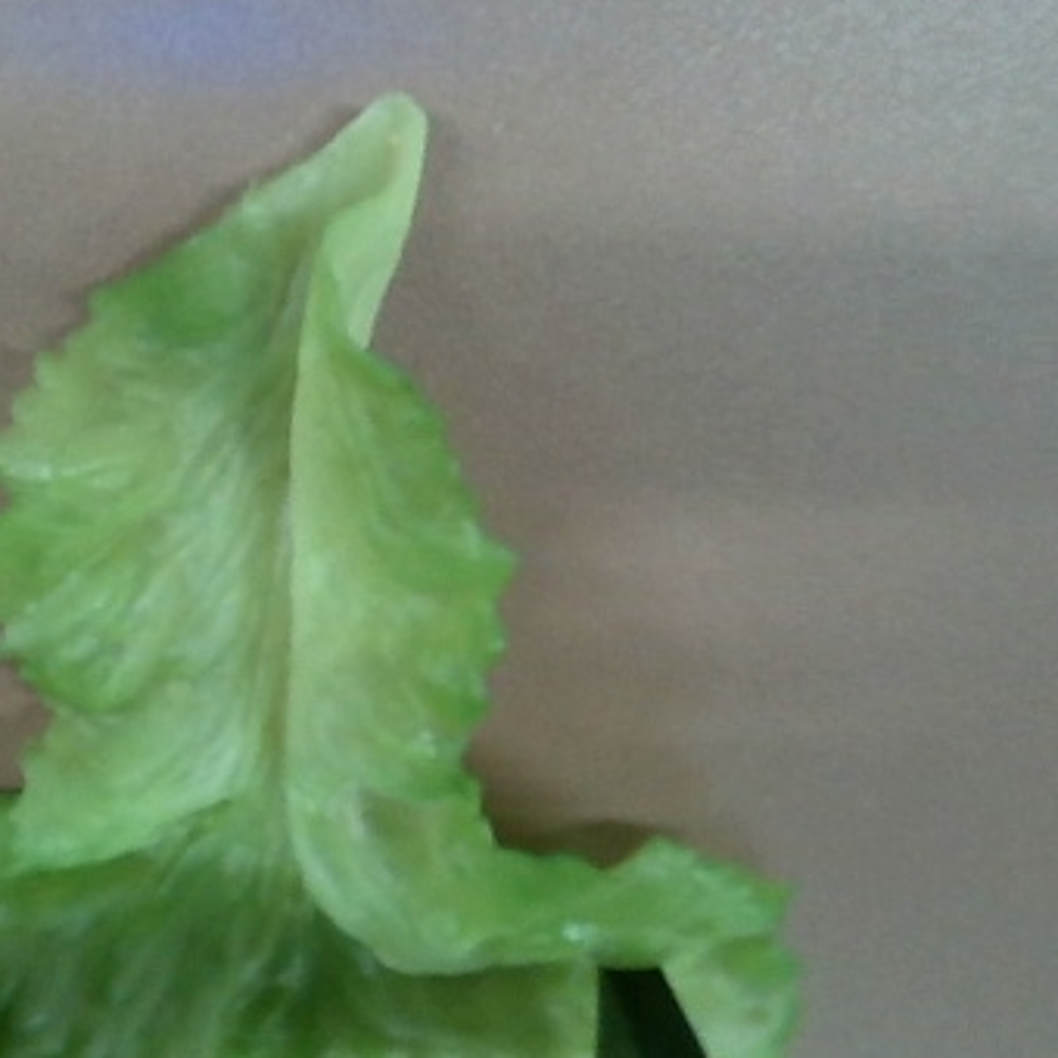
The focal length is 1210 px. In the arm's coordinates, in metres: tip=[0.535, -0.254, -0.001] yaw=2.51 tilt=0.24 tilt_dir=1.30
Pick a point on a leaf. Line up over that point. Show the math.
Leaf: at (241, 679)
Where the gripper would land: (289, 994)
Offset right in the picture ≈ -0.004 m
Offset up in the picture ≈ 0.051 m
Picture right, in the arm's axes = (cos(yaw), sin(yaw)) = (cos(2.51), sin(2.51)) = (-0.807, 0.590)
Picture up, in the arm's axes = (-sin(yaw), cos(yaw)) = (-0.590, -0.807)
Move = offset right * picture right + offset up * picture up = -0.004 * (-0.807, 0.590) + 0.051 * (-0.590, -0.807) = (-0.027, -0.044) m
New position = tip + move = (0.535, -0.254) + (-0.027, -0.044) = (0.508, -0.298) m
Length of the move = sqrt((-0.027)^2 + (-0.044)^2) = 0.052 m
Lined up already (within 0.02 m)? 0.052 >= 0.02, so no
